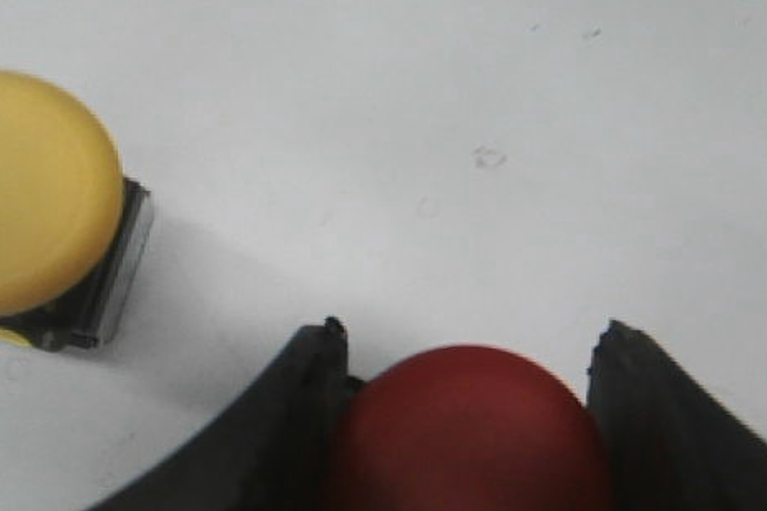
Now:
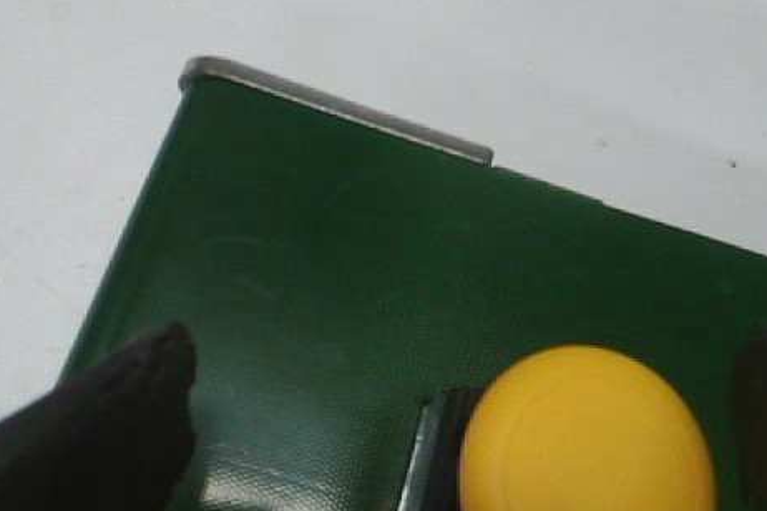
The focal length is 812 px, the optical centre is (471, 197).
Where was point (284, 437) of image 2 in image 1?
out of view
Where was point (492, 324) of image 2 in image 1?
out of view
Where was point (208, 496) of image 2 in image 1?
out of view
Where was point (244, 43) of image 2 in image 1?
[623, 261]
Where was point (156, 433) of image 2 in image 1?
on the gripper
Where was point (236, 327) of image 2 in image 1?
out of view
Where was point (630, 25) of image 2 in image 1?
out of view
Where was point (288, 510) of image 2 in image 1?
out of view
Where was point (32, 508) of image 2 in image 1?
on the gripper
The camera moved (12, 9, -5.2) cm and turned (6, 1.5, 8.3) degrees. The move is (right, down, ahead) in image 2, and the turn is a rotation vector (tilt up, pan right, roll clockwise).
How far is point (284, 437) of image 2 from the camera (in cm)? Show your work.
Same point in image 1: out of view, so can't triangulate
Estimated depth ≈ 17.6 cm
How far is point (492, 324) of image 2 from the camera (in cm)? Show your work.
Same point in image 1: out of view, so can't triangulate
Estimated depth ≈ 19.7 cm
